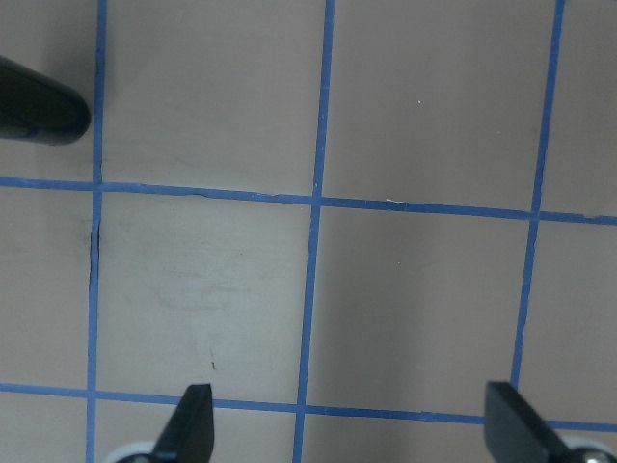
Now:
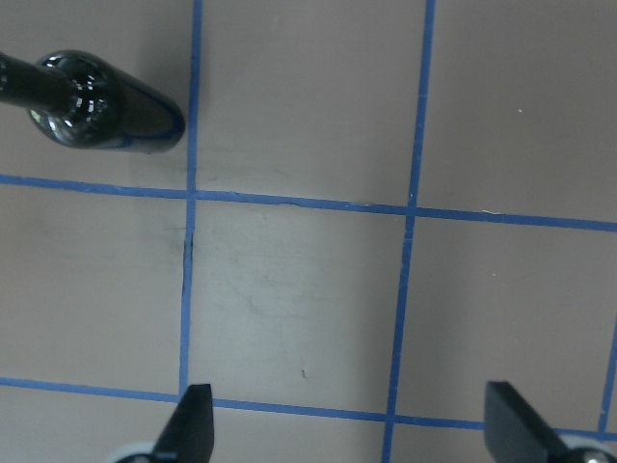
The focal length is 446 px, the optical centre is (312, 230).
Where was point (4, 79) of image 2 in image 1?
out of view
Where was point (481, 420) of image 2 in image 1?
[393, 408]
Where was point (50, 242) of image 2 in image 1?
out of view
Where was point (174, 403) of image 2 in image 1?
[80, 399]
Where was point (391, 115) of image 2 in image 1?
[294, 106]
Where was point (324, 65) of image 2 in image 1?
[227, 57]
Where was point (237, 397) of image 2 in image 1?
[147, 391]
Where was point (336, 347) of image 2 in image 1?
[246, 338]
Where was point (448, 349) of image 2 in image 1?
[357, 338]
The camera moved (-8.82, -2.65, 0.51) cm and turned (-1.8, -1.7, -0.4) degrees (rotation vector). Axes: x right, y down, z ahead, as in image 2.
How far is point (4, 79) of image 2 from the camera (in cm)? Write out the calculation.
In image 1: out of view, so can't triangulate
Estimated depth ≈ 21.5 cm
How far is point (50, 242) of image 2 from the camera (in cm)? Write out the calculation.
In image 1: out of view, so can't triangulate
Estimated depth ≈ 50.3 cm
